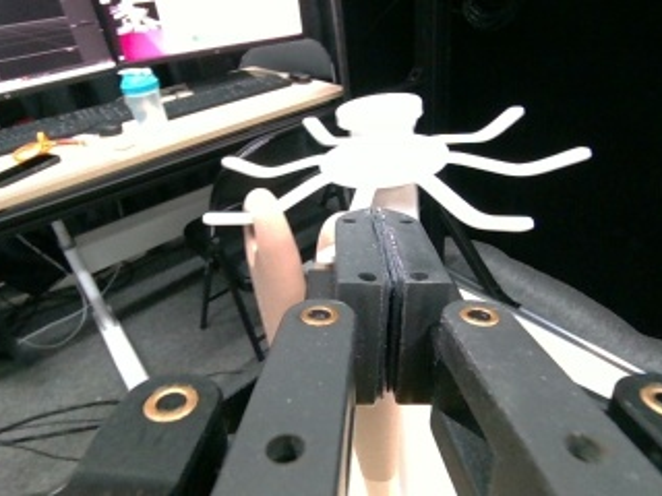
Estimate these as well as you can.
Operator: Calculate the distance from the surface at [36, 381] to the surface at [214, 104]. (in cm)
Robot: 110cm
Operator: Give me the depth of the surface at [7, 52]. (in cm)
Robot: 126cm
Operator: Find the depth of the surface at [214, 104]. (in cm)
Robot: 139cm
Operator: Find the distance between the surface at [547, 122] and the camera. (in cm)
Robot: 125cm
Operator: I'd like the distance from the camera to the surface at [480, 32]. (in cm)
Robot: 128cm
